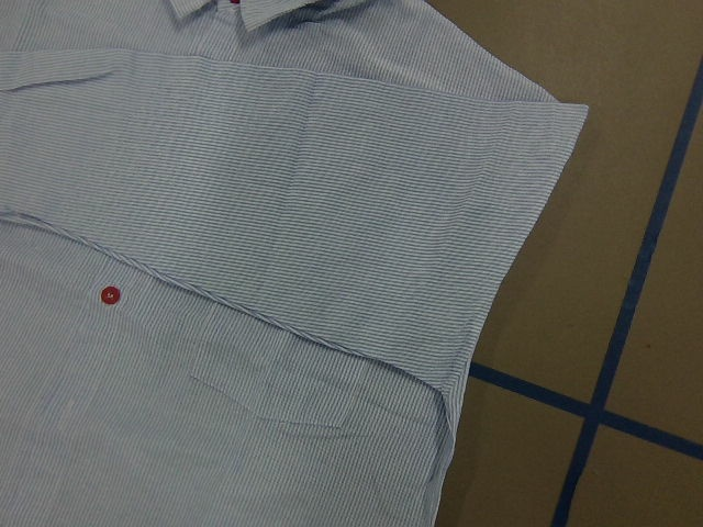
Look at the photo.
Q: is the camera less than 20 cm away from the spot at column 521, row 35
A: no
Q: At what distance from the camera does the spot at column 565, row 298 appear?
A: 35.8 cm
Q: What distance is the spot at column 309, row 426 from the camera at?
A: 34.7 cm
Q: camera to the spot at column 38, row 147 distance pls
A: 37.3 cm
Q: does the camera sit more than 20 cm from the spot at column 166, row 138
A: yes
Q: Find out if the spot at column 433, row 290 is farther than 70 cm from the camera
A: no
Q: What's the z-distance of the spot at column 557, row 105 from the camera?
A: 36.4 cm
